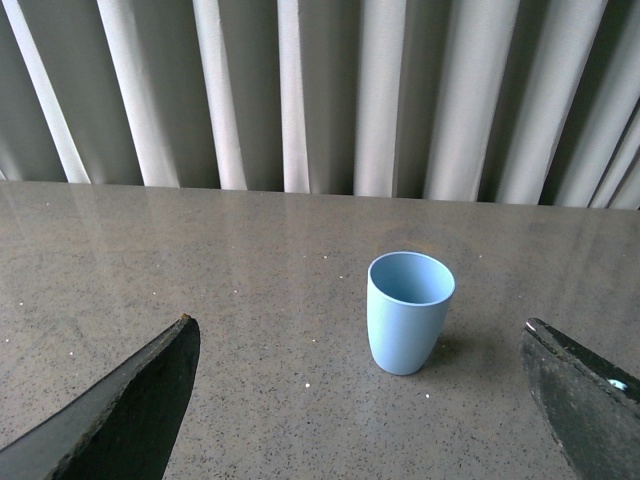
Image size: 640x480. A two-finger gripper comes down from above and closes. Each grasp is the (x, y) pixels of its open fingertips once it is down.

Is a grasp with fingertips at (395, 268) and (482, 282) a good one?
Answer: No

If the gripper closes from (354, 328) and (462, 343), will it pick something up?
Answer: No

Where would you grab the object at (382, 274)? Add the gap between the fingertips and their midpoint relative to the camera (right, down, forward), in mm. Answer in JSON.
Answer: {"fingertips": [[359, 292], [457, 310]], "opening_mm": 90, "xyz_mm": [81, 52, 369]}

